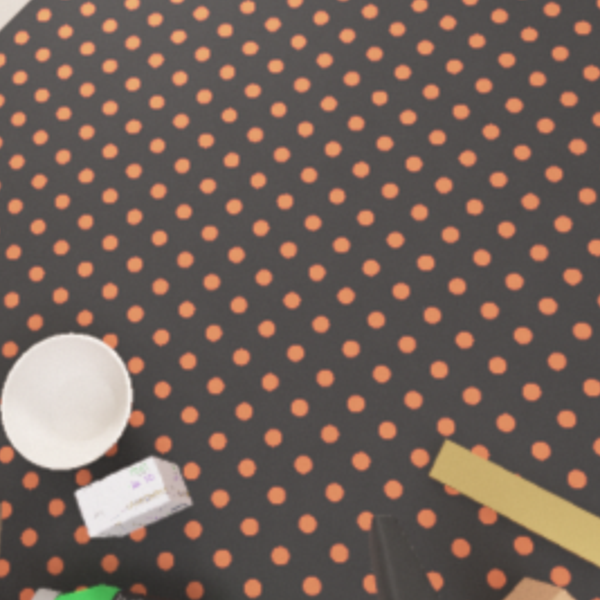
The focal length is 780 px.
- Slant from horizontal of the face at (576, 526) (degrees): 0
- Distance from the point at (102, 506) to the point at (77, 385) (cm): 11.2
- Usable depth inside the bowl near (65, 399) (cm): 3.5
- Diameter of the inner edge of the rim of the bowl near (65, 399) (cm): 8.4
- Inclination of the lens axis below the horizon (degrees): 73
